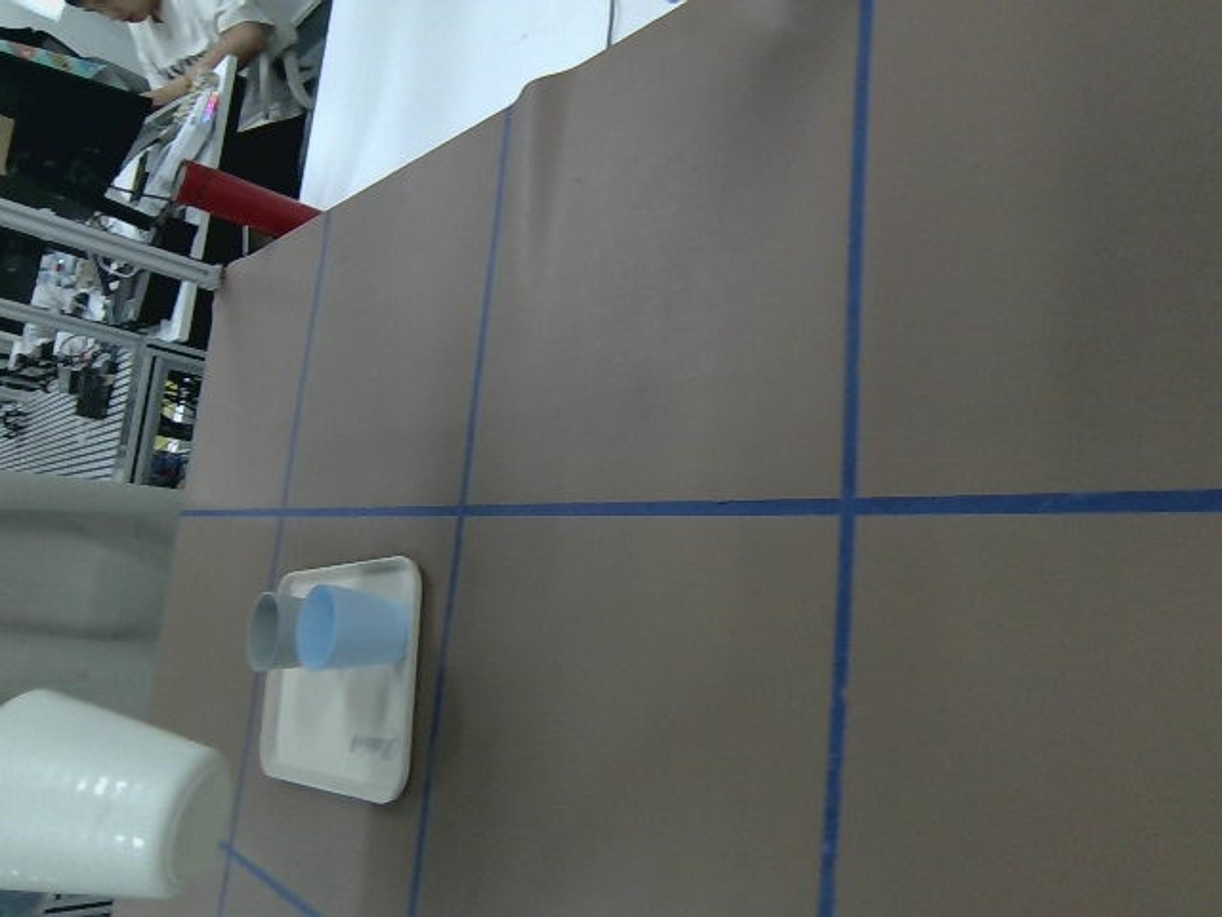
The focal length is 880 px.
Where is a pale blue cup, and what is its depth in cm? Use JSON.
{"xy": [350, 629], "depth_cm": 76.7}
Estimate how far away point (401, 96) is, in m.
1.300
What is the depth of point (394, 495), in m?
0.889
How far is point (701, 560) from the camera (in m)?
0.574
